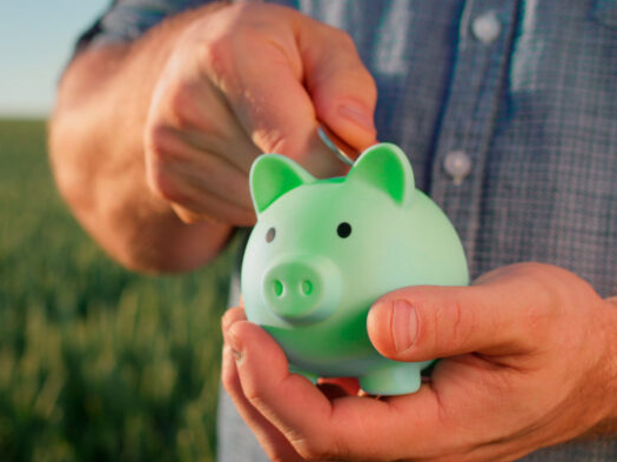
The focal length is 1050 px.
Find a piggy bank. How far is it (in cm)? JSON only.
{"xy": [342, 261], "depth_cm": 37.8}
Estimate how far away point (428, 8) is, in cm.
48.0
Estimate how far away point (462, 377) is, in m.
0.37
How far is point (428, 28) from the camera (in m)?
0.48
